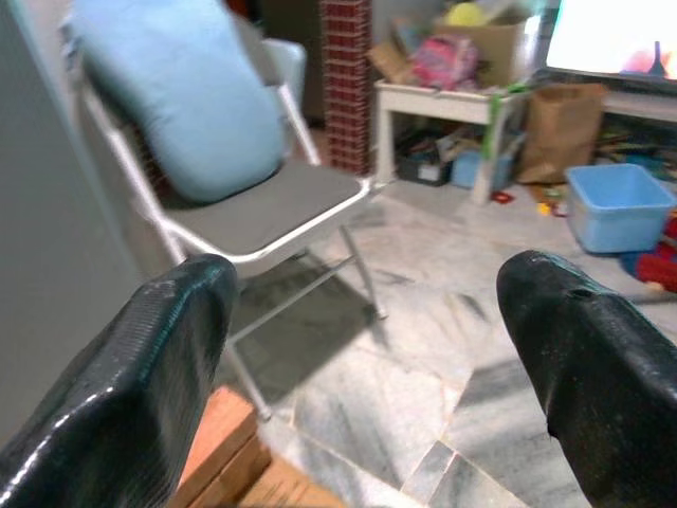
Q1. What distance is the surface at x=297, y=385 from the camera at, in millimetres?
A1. 1015

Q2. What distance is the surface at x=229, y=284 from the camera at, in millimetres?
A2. 95

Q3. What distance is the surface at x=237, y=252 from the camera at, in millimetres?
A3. 778

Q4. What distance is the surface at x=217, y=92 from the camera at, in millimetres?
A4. 891

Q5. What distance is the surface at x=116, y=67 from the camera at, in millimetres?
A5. 788

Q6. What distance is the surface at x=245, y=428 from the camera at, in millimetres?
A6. 763

